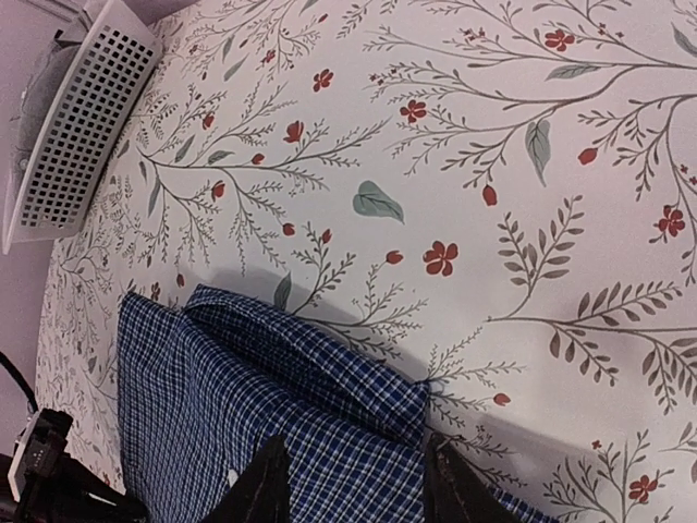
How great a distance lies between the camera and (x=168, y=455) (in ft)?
0.663

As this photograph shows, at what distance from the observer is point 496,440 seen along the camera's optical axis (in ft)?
0.457

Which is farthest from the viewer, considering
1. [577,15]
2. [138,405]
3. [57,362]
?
[57,362]

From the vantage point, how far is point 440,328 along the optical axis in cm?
16.1

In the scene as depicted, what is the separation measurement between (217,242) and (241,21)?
0.720 ft

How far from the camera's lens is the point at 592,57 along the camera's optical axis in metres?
0.138

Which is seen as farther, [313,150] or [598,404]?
[313,150]

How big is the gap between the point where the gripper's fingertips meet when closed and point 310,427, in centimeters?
6.0

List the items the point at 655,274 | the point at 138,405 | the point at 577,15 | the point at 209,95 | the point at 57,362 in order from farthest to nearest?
the point at 57,362 > the point at 209,95 > the point at 138,405 > the point at 577,15 > the point at 655,274

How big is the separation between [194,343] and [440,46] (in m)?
0.220

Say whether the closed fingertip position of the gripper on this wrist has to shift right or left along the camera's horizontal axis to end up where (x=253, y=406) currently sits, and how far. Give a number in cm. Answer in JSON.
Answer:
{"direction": "left", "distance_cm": 4.6}

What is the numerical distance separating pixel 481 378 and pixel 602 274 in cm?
6.8

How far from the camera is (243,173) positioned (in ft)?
0.800

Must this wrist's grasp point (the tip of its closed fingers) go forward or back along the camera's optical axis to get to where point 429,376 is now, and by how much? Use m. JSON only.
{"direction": "forward", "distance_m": 0.066}

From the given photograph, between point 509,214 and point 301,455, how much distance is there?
0.456 feet

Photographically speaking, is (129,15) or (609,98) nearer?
(609,98)

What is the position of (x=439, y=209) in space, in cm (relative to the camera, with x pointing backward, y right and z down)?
(-17.0, 4.2, -2.3)

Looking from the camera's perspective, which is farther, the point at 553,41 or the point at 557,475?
the point at 553,41

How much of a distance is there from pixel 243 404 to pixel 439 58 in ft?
0.680

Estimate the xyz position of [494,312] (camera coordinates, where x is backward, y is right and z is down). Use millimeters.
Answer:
(-150, 62, 22)

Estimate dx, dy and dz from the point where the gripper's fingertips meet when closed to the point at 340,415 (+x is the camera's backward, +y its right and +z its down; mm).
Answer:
(-75, -6, 23)

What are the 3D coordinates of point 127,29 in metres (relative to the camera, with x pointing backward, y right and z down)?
(-0.303, -0.245, -0.252)

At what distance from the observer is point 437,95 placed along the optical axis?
180 millimetres

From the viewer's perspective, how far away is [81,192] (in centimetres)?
37.3

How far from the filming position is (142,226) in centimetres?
30.9

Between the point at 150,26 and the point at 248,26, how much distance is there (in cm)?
29.9

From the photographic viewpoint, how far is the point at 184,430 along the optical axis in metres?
0.195
